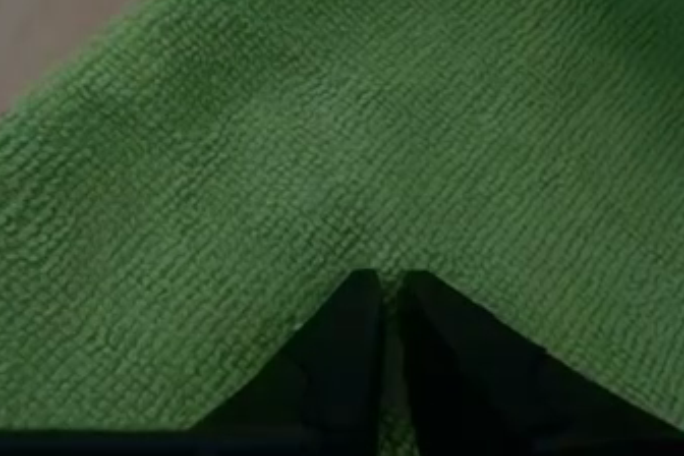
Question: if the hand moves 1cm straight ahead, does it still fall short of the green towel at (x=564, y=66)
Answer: Yes.

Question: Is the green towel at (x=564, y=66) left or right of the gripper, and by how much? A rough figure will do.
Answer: 3cm right.

